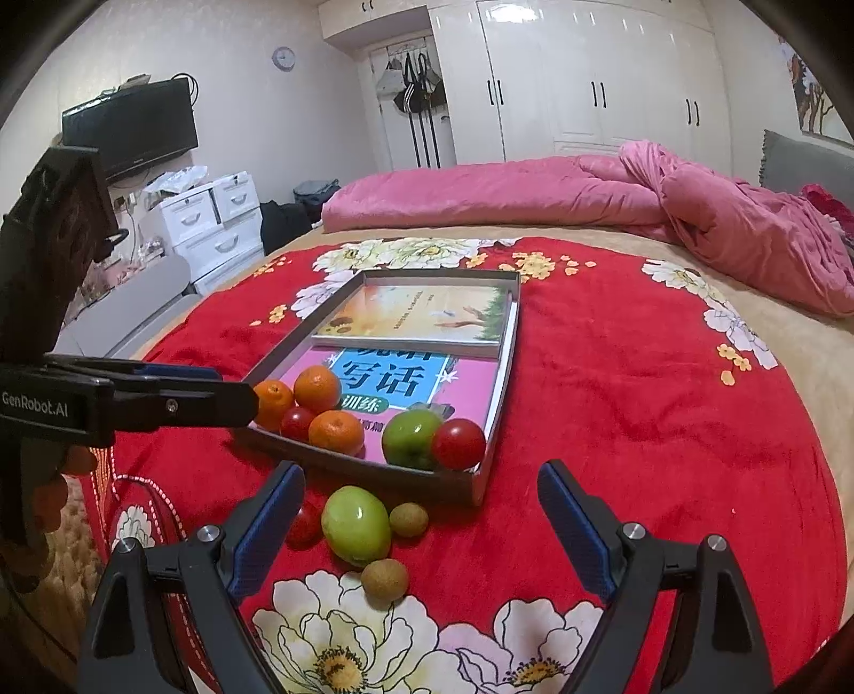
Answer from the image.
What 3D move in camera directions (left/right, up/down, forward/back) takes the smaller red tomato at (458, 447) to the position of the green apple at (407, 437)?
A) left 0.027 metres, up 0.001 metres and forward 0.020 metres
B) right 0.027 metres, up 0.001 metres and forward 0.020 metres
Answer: A
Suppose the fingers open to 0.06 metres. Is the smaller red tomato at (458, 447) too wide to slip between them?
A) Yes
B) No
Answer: B
